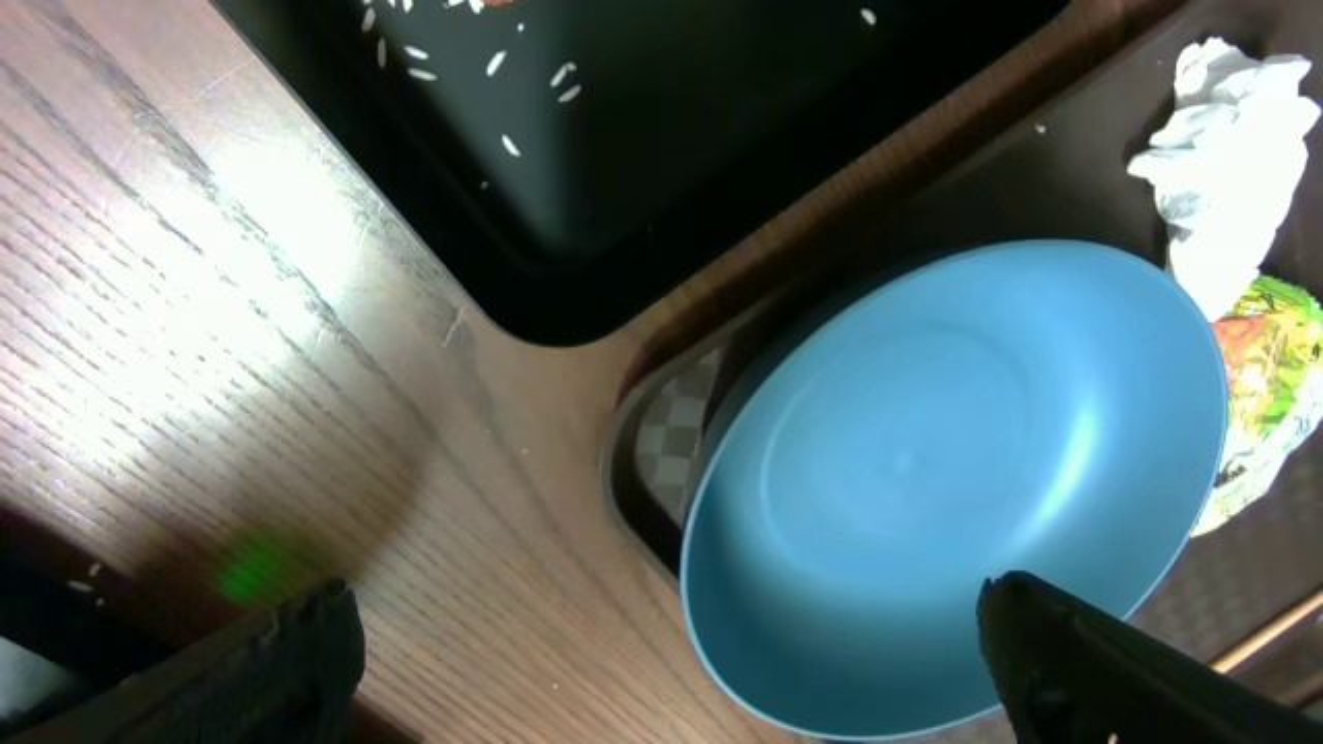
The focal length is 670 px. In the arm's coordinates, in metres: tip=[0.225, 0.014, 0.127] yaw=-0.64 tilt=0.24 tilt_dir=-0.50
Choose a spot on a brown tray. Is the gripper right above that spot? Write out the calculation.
Brown tray: pixel (1044, 187)
Going straight down, the gripper lands at: (575, 347)
Gap right in the image ≈ 0.170 m
Gap up in the image ≈ 0.034 m
Image right, in the arm's axes = (cos(yaw), sin(yaw)) = (cos(-0.64), sin(-0.64)) = (0.802, -0.597)
Image up, in the arm's axes = (-sin(yaw), cos(yaw)) = (0.597, 0.802)
Move = gap right * image right + gap up * image up = 0.170 * (0.802, -0.597) + 0.034 * (0.597, 0.802) = (0.157, -0.074) m
Goal = tip + move = (0.225, 0.014) + (0.157, -0.074) = (0.382, -0.060) m
Length of the move = sqrt(0.157^2 + (-0.074)^2) = 0.174 m
Lined up (within 0.02 m)? 0.174 >= 0.02, so no
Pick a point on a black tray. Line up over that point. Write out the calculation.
Black tray: pixel (747, 91)
Going straight down, the gripper lands at: (575, 347)
Gap right in the image ≈ 0.059 m
Gap up in the image ≈ 0.065 m
Image right, in the arm's axes = (cos(yaw), sin(yaw)) = (cos(-0.64), sin(-0.64)) = (0.802, -0.597)
Image up, in the arm's axes = (-sin(yaw), cos(yaw)) = (0.597, 0.802)
Move = gap right * image right + gap up * image up = 0.059 * (0.802, -0.597) + 0.065 * (0.597, 0.802) = (0.086, 0.017) m
Goal = tip + move = (0.225, 0.014) + (0.086, 0.017) = (0.311, 0.031) m
Length of the move = sqrt(0.086^2 + 0.017^2) = 0.088 m
Lined up before the move (within 0.02 m)? 0.088 >= 0.02, so no
